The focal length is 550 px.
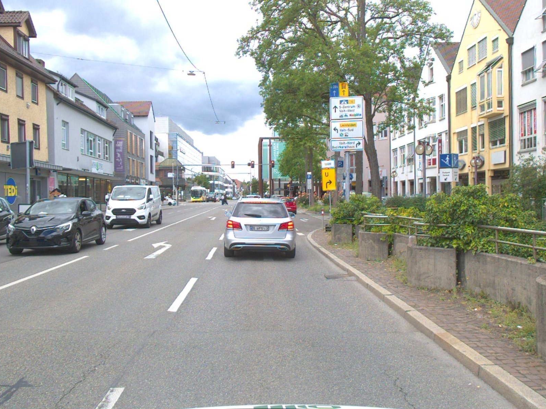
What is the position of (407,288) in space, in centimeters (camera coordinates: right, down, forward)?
(211, 125, 865)

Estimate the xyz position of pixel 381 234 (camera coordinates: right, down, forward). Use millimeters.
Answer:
(2480, 658, 12694)

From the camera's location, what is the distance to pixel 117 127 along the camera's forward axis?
2306 inches

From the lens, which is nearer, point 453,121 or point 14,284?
point 14,284

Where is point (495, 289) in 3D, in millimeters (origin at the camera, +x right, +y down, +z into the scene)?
(3006, 1098, 7471)

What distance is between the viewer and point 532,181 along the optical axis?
2674cm

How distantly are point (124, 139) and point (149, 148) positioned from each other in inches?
570

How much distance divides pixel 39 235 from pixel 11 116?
19942mm

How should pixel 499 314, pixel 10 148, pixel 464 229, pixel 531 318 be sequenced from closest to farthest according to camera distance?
pixel 531 318 < pixel 499 314 < pixel 464 229 < pixel 10 148

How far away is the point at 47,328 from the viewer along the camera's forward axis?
626 cm

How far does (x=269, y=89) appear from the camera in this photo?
2801cm

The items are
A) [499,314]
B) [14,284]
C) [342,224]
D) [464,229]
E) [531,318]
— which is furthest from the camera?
[342,224]

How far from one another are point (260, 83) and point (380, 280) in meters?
23.2

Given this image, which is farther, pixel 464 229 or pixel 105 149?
pixel 105 149

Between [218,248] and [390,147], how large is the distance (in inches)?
2240

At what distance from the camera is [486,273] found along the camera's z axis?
25.2 feet

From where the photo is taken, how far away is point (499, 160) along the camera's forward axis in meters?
40.1

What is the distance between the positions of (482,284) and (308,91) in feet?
66.8

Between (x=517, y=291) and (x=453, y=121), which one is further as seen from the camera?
(x=453, y=121)

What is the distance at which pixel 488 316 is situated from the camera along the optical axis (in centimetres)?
669

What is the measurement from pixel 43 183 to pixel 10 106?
21.7 feet

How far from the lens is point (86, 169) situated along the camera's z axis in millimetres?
45239

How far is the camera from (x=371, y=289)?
917 cm
